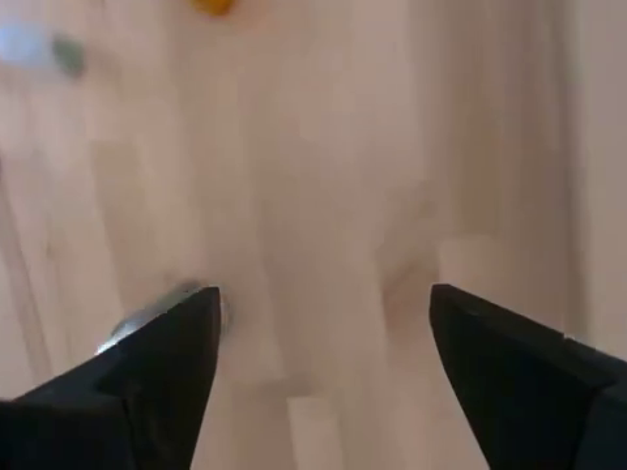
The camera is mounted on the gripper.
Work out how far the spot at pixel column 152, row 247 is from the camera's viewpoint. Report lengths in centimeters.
37.1 cm
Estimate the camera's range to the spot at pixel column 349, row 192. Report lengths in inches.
13.3 in
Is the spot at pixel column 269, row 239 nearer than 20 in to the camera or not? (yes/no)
yes
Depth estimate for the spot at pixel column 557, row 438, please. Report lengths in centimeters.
6.7 cm
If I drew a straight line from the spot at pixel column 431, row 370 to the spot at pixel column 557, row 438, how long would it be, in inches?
12.1 in
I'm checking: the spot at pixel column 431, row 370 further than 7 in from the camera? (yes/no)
yes
